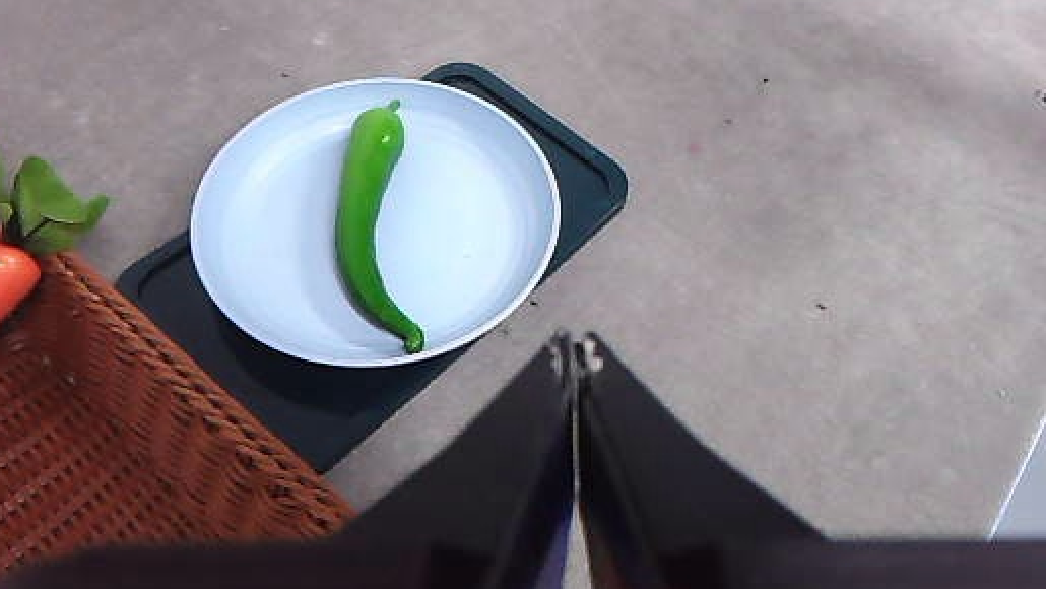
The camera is 441 mm above the tabletop.
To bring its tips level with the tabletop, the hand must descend 322 mm.
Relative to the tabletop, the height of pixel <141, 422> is 29 mm.
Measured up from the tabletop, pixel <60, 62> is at 0 mm.
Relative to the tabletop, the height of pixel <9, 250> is 82 mm.
